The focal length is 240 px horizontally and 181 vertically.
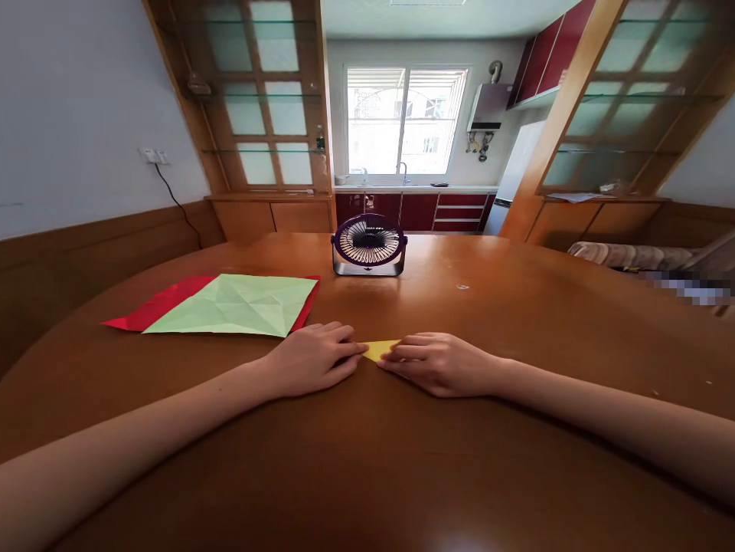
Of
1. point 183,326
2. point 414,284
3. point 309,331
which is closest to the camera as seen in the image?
point 309,331

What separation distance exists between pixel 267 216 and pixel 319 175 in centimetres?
56.0

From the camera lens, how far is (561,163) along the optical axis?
1.730 meters

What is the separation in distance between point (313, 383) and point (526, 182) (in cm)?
225.3

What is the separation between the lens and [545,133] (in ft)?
5.549

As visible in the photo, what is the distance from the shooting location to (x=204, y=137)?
159.6 cm

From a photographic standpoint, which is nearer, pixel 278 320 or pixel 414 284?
pixel 278 320

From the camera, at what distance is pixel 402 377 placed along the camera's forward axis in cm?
28.4

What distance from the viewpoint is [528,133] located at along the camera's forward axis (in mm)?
2422

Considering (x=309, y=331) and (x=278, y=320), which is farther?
(x=278, y=320)

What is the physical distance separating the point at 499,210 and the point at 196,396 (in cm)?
292.3

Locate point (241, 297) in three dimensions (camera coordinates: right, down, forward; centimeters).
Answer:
(-23.8, 5.5, 45.1)

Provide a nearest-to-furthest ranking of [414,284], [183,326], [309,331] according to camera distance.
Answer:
[309,331] → [183,326] → [414,284]

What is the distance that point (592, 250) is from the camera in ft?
4.687

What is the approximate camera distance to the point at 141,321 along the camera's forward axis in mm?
379

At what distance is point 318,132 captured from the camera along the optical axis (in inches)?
61.79

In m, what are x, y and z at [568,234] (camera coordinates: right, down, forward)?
(1.431, -0.393, 1.783)

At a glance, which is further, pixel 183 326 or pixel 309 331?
pixel 183 326

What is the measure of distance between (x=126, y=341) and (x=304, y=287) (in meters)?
0.281

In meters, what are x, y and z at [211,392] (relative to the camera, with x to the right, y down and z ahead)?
(-0.141, 0.140, 0.215)

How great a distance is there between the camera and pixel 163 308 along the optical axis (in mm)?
419

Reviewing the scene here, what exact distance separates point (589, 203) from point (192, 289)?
7.669 feet

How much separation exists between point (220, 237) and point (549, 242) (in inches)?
96.71
